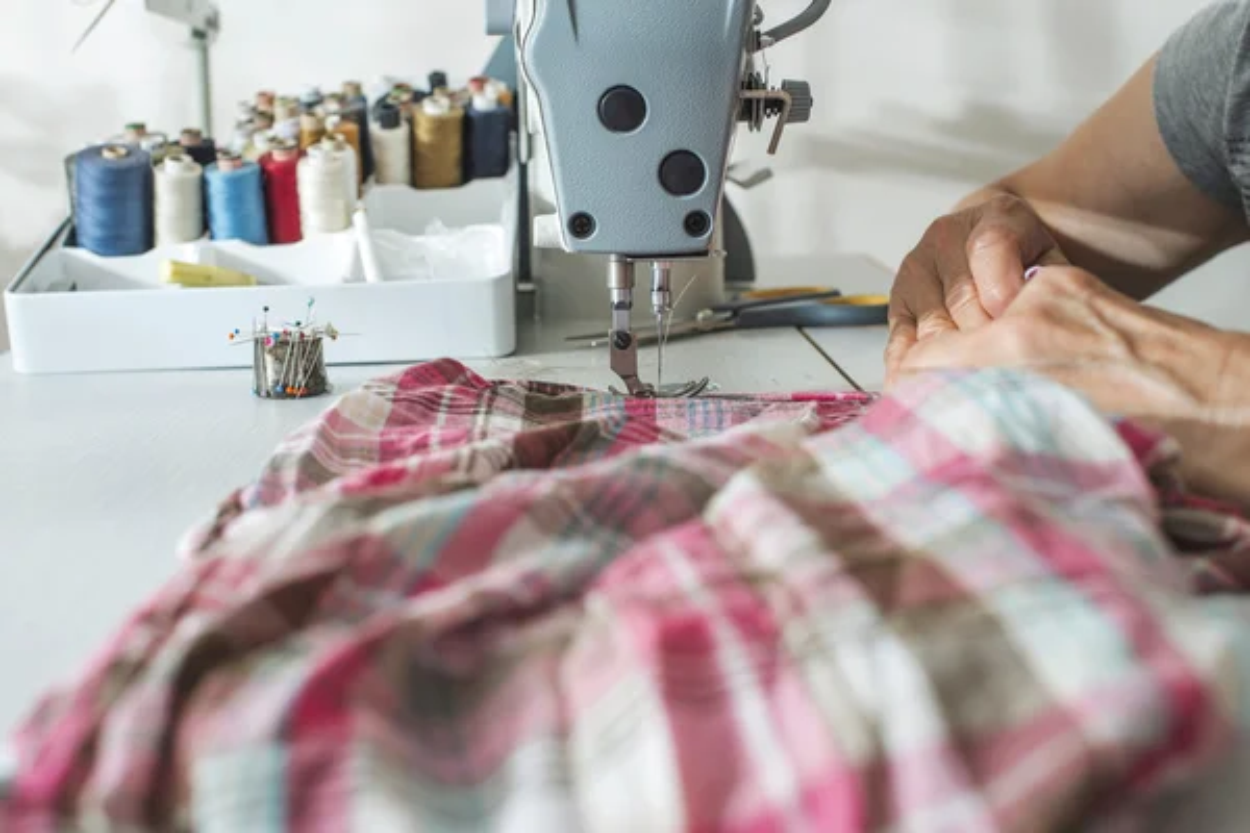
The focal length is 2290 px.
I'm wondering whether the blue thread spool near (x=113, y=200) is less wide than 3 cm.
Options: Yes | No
No
